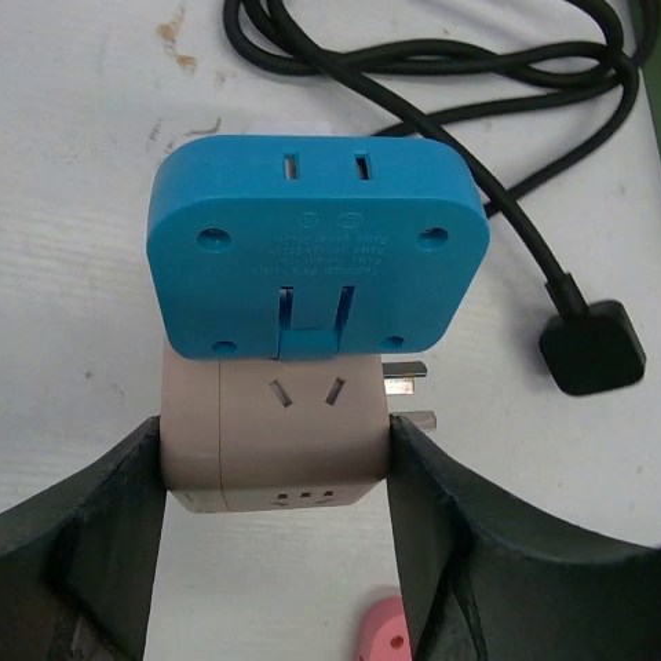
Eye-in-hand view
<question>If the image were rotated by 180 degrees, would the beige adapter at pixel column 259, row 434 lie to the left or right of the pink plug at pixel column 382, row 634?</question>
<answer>right</answer>
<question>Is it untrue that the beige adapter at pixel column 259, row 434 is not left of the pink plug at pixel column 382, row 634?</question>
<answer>yes</answer>
